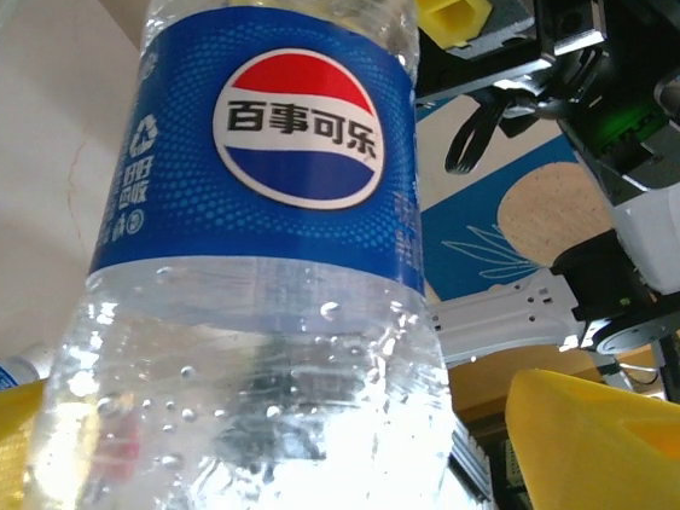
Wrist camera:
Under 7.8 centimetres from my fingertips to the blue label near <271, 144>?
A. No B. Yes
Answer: B.
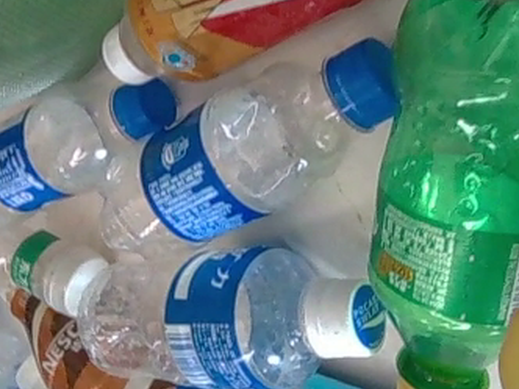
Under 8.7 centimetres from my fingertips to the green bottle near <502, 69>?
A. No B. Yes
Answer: A.
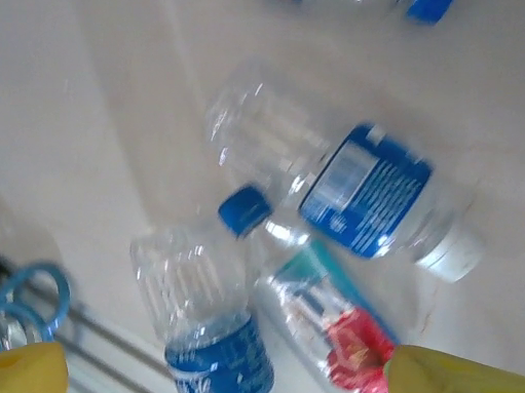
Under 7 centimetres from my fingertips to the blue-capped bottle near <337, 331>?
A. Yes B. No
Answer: B.
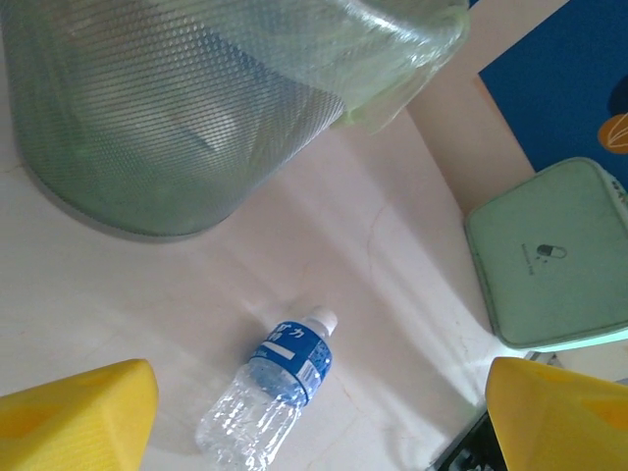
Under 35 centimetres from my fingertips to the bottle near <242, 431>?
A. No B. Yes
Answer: B.
